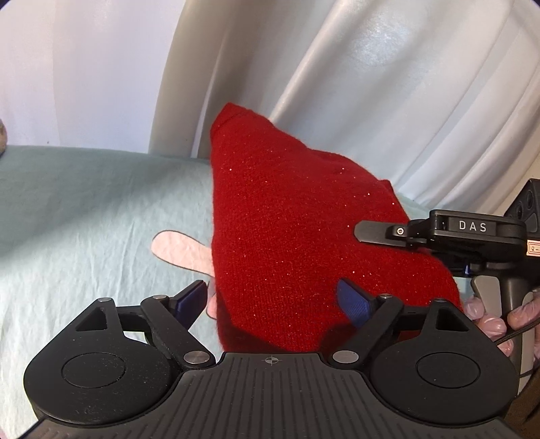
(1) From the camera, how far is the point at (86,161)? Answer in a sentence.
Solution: The depth is 26.5 cm.
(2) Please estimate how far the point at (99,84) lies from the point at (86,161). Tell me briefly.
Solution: Roughly 10.7 cm.
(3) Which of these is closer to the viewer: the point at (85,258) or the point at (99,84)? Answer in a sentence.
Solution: The point at (85,258) sits closer.
